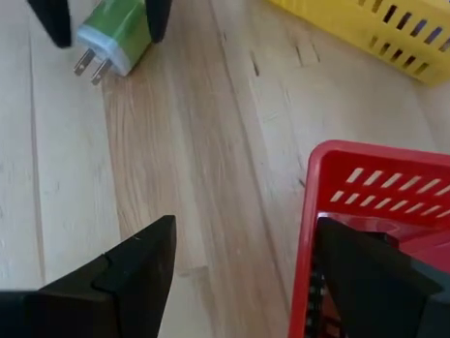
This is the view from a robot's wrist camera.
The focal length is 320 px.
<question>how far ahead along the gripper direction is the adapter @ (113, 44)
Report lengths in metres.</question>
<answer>0.085 metres from the fingertips.</answer>
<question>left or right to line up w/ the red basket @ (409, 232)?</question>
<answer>Pretty sure it's right.</answer>
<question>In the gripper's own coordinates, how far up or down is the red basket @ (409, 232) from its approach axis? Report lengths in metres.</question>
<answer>The gripper should go 0.024 metres down.</answer>
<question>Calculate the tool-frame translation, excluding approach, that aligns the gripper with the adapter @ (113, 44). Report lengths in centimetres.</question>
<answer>Go 6.6 centimetres left and 6.3 centimetres up.</answer>
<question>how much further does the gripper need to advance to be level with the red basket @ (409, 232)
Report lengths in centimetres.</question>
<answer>Around 3.9 centimetres to go.</answer>
